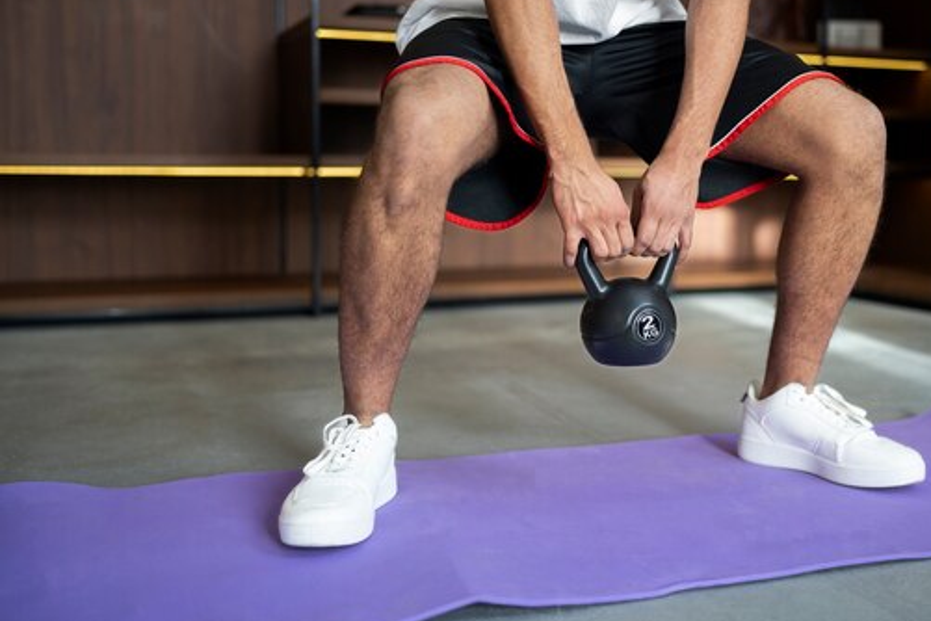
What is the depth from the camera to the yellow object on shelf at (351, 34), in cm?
307.9
